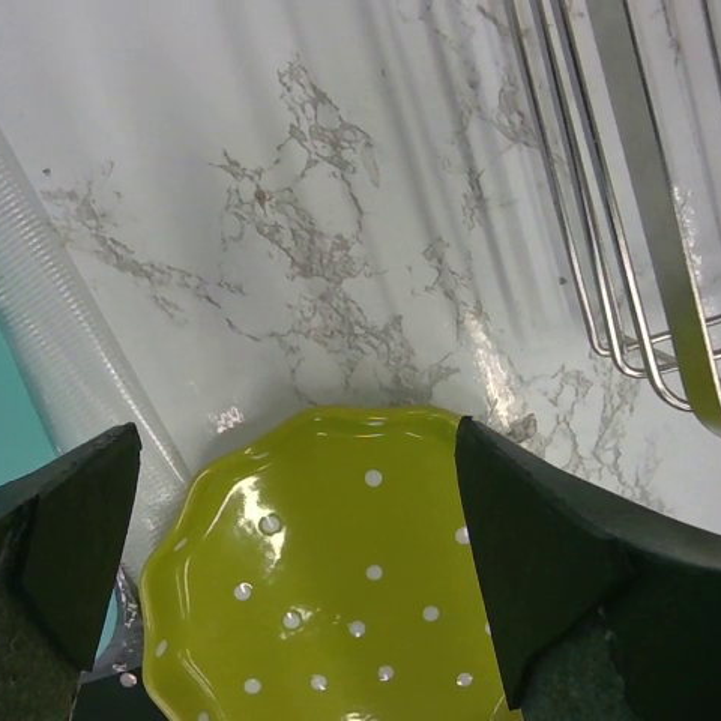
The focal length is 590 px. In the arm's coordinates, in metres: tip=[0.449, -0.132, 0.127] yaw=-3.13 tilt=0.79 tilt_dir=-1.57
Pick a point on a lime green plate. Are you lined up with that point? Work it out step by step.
Lime green plate: at (311, 589)
Going straight down, the gripper lands at: (297, 383)
Offset right in the image: about 0.005 m
Offset up in the image: about -0.092 m
Image right, in the arm's axes = (cos(yaw), sin(yaw)) = (cos(-3.13), sin(-3.13)) = (-1.000, -0.012)
Image up, in the arm's axes = (-sin(yaw), cos(yaw)) = (0.012, -1.000)
Move = offset right * image right + offset up * image up = 0.005 * (-1.000, -0.012) + (-0.092) * (0.012, -1.000) = (-0.006, 0.092) m
New position = tip + move = (0.449, -0.132) + (-0.006, 0.092) = (0.443, -0.040) m
Distance to move = sqrt((-0.006)^2 + 0.092^2) = 0.092 m
Lined up (within 0.02 m)? 0.092 >= 0.02, so no
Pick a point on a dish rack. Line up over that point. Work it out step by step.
Dish rack: at (648, 96)
Going straight down, the gripper lands at: (297, 383)
Offset right in the image: about 0.085 m
Offset up in the image: about 0.082 m
Image right, in the arm's axes = (cos(yaw), sin(yaw)) = (cos(-3.13), sin(-3.13)) = (-1.000, -0.012)
Image up, in the arm's axes = (-sin(yaw), cos(yaw)) = (0.012, -1.000)
Move = offset right * image right + offset up * image up = 0.085 * (-1.000, -0.012) + 0.082 * (0.012, -1.000) = (-0.084, -0.083) m
New position = tip + move = (0.449, -0.132) + (-0.084, -0.083) = (0.365, -0.215) m
Distance to move = sqrt((-0.084)^2 + (-0.083)^2) = 0.118 m
Lined up already (within 0.02 m)? 0.118 >= 0.02, so no
